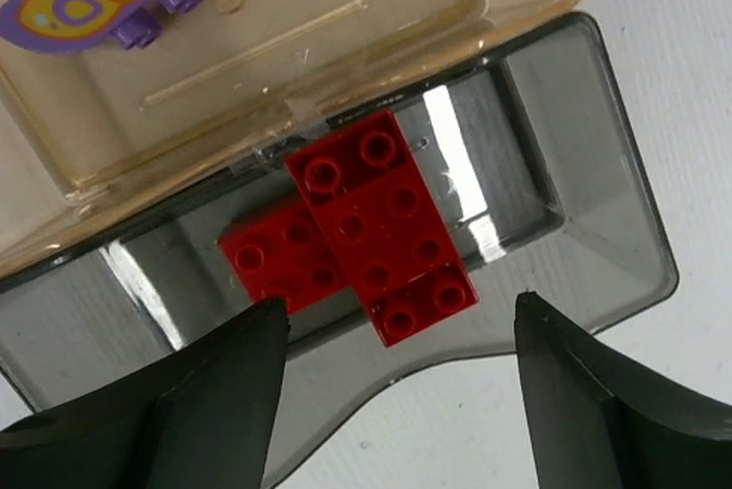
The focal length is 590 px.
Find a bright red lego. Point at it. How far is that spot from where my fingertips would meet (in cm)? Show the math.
Where the fingertips would meet: pixel (400, 309), depth ~ 14.9 cm
Bright red lego: pixel (277, 251), depth ~ 17.9 cm
Ahead = object depth - fingertip depth = 17.9 - 14.9 = 3.0 cm
Right of the fingertips ~ -3.8 cm
Down from the fingertips ~ -1.3 cm
Distance = sqrt(ahead**2 + right**2 + down**2) = sqrt(3.0**2 + (-3.8)**2 + (-1.3)**2) = 5.0 cm
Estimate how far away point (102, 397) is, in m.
0.087
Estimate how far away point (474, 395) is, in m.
0.230
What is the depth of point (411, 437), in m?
0.231
